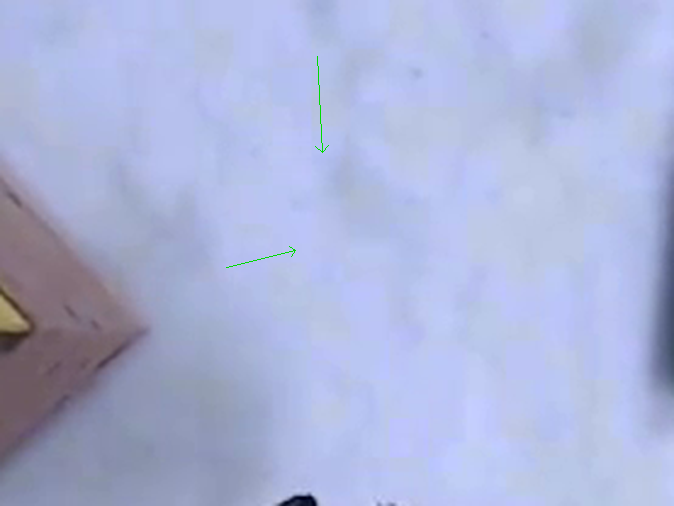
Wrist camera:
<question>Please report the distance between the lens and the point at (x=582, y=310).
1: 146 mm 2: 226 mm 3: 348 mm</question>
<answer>1</answer>
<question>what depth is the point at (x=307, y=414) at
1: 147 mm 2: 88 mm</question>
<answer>1</answer>
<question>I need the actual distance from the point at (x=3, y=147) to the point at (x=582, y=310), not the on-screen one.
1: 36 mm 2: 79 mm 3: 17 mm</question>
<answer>2</answer>
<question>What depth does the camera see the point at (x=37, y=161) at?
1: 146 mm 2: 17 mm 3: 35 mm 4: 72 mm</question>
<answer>1</answer>
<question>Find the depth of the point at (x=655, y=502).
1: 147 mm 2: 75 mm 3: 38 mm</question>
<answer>1</answer>
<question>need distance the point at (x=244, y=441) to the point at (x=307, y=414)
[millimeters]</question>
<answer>9 mm</answer>
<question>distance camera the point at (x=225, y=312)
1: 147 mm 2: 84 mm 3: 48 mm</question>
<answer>1</answer>
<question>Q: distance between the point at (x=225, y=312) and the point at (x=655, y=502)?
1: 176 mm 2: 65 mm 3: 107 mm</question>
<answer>2</answer>
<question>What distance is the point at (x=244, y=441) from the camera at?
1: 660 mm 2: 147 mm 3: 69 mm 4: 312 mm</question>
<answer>2</answer>
